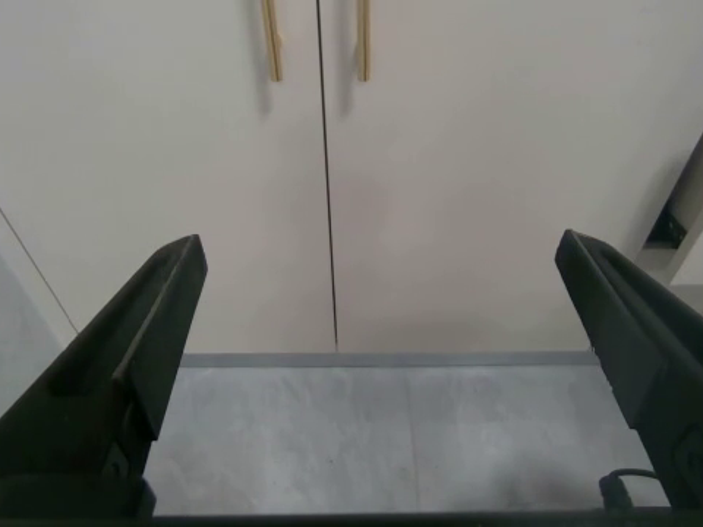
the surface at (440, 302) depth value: 28.3 in
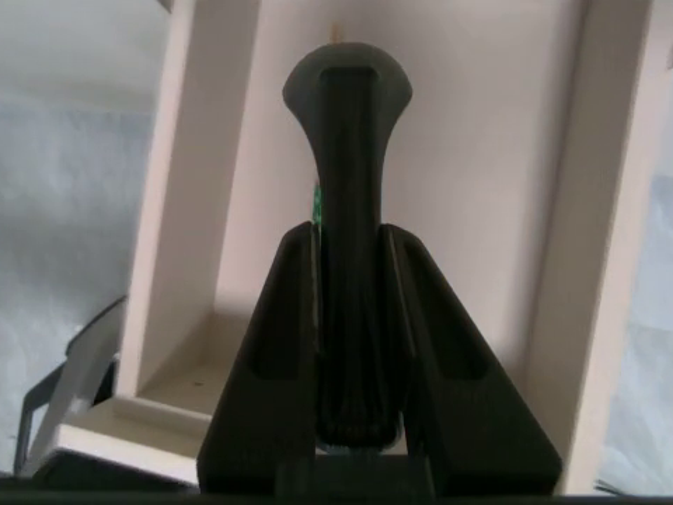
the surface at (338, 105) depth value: 5.3 in
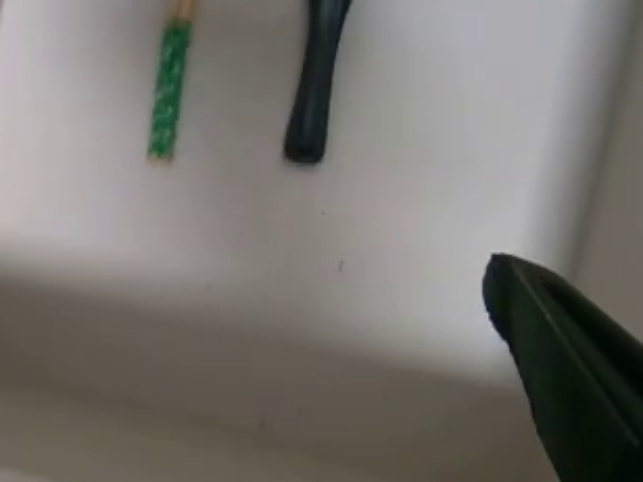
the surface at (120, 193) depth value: 14.3 in
